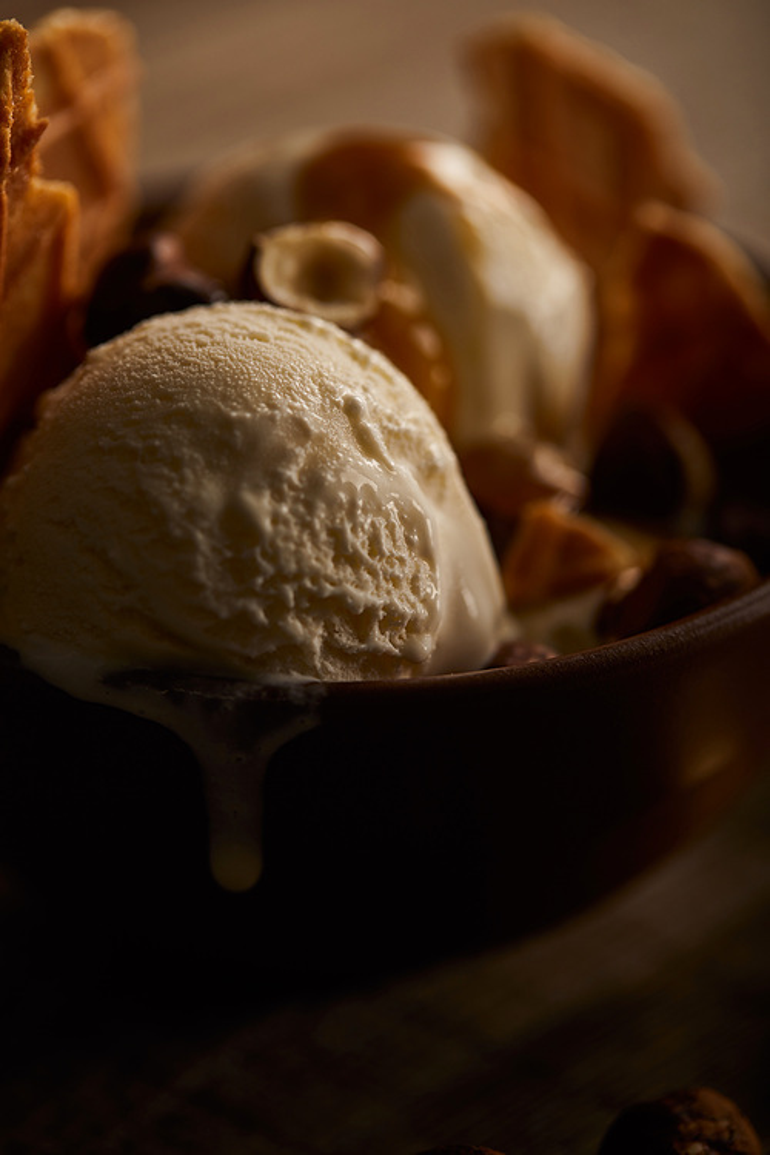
[INFO] length (the halved hazelnut at pixel (318, 270)): 1.5 centimeters.
[INFO] viewer distance to the waffle cone piece at pixel (579, 131): 28.1 centimeters.
[INFO] less depth (the ice cream scoop at pixel (439, 268) vs the hazelnut at pixel (678, 585)): The hazelnut.
[INFO] the waffle piece at pixel (91, 122) depth from viewpoint: 22.6 centimeters.
[INFO] real distance the hazelnut at pixel (678, 585) to the waffle piece at pixel (91, 122): 9.4 centimeters.
[INFO] the hazelnut at pixel (678, 585) len: 1.7 centimeters.
